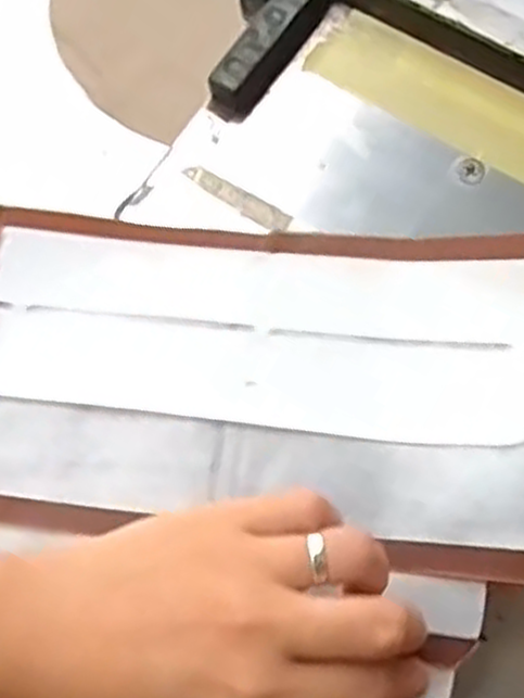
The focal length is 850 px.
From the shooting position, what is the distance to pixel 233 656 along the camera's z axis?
0.23 meters

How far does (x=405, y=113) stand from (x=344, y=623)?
0.23 metres

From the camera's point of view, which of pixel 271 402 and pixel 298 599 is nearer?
pixel 298 599

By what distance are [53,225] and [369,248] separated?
128 mm

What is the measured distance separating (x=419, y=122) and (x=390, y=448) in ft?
0.52

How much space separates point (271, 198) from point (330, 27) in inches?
3.48

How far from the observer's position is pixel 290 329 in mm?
321

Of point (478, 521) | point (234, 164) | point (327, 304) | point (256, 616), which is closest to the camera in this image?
point (256, 616)

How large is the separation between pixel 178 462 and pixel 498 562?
118 millimetres

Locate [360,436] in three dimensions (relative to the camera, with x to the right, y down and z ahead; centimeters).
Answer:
(3.6, 3.2, 30.3)

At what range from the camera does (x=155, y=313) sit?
0.33 meters

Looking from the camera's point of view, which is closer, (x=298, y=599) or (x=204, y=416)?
(x=298, y=599)

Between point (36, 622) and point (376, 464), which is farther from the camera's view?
point (376, 464)

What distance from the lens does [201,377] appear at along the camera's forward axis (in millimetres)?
316

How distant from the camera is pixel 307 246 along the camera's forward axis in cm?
33.5

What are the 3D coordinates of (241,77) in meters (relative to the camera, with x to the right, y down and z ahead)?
(-0.009, -0.116, 0.371)

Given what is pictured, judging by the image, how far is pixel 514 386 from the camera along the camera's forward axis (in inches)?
11.65

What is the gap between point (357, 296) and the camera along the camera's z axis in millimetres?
325

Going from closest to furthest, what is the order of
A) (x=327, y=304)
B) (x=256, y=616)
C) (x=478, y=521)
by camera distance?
(x=256, y=616)
(x=478, y=521)
(x=327, y=304)

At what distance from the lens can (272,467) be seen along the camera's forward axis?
0.30 metres

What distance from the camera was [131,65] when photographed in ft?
1.79

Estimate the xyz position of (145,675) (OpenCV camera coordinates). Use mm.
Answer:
(-33, 93, 236)

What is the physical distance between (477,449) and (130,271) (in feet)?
0.49
